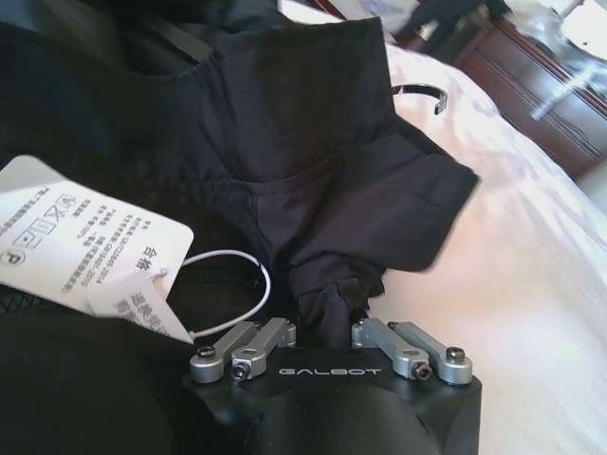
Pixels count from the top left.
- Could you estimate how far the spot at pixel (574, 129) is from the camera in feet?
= 7.5
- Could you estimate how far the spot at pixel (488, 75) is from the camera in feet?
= 8.3
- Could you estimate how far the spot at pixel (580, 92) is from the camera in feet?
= 7.3
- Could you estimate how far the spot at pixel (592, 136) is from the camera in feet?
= 7.3
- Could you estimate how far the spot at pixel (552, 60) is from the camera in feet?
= 7.6
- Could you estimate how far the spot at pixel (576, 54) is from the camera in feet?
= 7.4
